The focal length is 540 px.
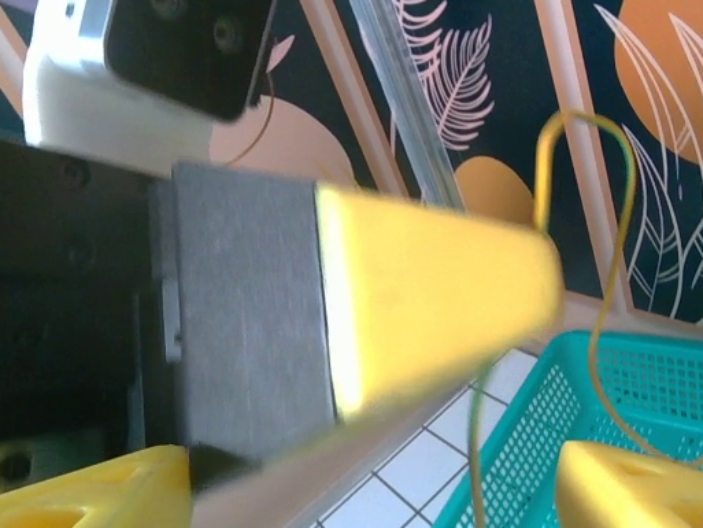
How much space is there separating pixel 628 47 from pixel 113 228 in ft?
1.73

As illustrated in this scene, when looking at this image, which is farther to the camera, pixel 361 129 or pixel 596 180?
pixel 361 129

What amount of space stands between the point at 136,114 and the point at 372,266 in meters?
0.09

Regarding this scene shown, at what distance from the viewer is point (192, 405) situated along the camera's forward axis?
9.3 cm

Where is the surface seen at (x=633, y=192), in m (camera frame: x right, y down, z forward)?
(0.304, -0.077, 0.574)

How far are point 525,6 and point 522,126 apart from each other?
0.14m

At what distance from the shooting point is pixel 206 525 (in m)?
0.73

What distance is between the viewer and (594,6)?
0.50 meters

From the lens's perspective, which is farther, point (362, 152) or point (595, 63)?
point (362, 152)

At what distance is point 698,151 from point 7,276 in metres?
0.56

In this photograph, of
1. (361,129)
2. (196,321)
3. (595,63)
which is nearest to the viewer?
(196,321)

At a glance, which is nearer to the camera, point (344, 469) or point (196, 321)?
point (196, 321)

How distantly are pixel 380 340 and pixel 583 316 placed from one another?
0.75m

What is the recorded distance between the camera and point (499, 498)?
1.905ft

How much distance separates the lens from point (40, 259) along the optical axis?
95mm

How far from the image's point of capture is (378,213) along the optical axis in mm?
80

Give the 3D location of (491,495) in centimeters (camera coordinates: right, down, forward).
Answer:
(15.1, 25.0, 57.4)

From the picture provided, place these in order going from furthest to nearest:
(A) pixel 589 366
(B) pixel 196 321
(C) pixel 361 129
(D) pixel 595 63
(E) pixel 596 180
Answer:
1. (C) pixel 361 129
2. (A) pixel 589 366
3. (E) pixel 596 180
4. (D) pixel 595 63
5. (B) pixel 196 321

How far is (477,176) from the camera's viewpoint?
77.0cm

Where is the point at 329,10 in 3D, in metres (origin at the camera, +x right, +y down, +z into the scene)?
(-0.028, -0.327, 0.702)

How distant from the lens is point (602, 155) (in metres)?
0.58

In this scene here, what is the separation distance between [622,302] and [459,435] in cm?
28.4

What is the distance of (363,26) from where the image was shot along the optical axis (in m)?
0.72
